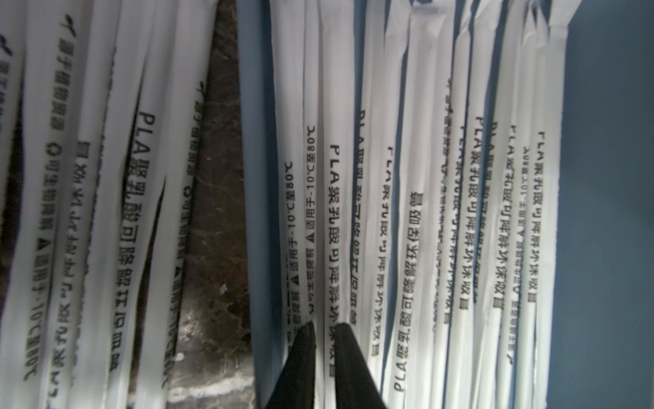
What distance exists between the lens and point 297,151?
9.3cm

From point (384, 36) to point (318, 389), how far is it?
14.3 cm

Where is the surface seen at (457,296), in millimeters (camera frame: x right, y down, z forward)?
(64, 42, 123)

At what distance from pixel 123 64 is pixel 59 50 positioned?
1.8 centimetres

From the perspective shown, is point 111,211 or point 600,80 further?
point 600,80

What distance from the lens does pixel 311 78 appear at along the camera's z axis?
0.303ft

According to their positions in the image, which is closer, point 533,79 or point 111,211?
point 111,211

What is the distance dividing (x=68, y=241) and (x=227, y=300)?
0.191 feet

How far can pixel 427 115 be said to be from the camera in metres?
0.109

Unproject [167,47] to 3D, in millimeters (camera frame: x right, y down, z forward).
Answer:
(-58, -53, 84)

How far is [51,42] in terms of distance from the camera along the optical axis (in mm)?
73

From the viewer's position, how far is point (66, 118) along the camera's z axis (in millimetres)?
78

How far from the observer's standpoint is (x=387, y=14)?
9.9cm

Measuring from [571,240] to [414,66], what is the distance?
121mm

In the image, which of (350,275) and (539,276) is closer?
(350,275)

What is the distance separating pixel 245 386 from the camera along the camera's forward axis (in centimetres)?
10.9

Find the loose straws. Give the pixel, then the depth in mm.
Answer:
[94, 175], 82 mm

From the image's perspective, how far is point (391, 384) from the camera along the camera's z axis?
0.116 m
